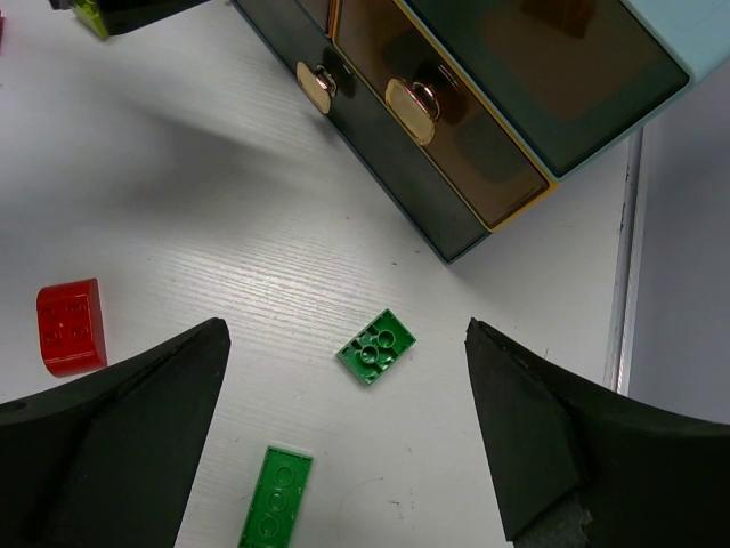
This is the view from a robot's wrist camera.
Input: After a horizontal flip of the image, would the red lego at (x=70, y=307) sit on the left side of the green lego at (x=383, y=341)?
Output: No
Input: After rotating the photo 90 degrees clockwise, is the green lego at (x=383, y=341) lower or higher than the red lego at (x=70, y=307)?
Output: Lower
